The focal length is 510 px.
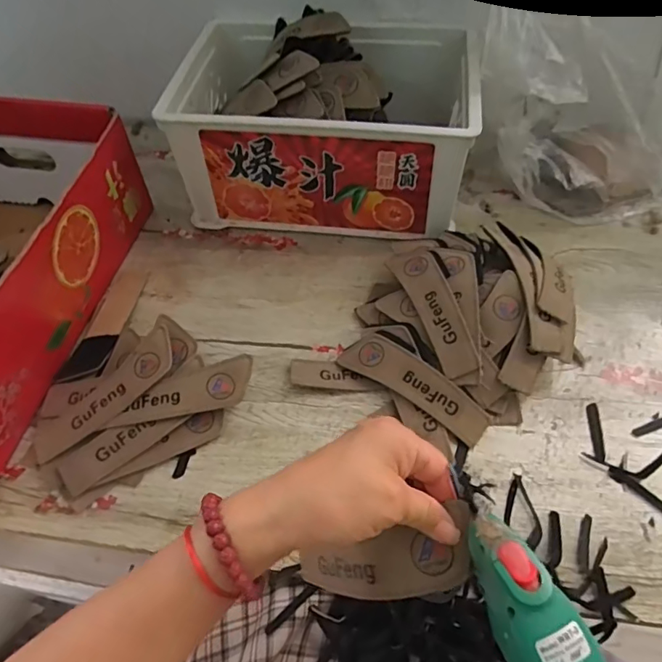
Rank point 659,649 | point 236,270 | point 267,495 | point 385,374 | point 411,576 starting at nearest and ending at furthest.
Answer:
1. point 267,495
2. point 411,576
3. point 385,374
4. point 236,270
5. point 659,649

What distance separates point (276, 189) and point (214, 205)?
91 millimetres

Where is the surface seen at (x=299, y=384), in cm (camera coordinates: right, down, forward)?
(-3.2, 5.3, 50.5)

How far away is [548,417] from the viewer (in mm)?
483

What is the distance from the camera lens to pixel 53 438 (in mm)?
467

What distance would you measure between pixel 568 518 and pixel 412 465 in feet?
0.729

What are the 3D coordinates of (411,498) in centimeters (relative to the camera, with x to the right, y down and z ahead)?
(4.4, 9.2, 27.8)

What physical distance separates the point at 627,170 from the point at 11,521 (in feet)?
2.493

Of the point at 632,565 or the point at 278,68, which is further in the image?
the point at 278,68

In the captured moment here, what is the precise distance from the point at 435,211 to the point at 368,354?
8.09 inches

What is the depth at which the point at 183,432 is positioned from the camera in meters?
0.470

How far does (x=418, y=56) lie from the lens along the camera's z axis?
2.120 ft

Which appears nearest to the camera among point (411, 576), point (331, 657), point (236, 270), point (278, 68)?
point (411, 576)

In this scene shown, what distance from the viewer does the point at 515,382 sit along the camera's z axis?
474 millimetres

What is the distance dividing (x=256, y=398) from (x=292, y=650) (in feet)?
0.715

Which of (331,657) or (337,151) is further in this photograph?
(337,151)

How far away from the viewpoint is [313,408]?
496 mm

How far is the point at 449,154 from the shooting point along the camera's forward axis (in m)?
0.529

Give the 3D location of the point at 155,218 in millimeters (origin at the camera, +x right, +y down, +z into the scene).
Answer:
(-237, -152, 683)

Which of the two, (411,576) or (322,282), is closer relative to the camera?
(411,576)

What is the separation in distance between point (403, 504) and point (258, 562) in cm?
8.0

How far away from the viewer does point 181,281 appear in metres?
0.611

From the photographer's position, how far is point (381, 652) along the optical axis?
1.270 ft
